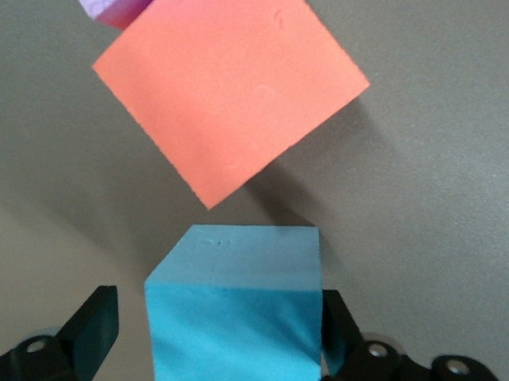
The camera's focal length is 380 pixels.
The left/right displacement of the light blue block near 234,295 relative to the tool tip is 0.8 centimetres to the right.
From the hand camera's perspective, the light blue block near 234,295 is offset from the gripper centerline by 2.4 centimetres up.
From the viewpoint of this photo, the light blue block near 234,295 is 12.3 centimetres away.
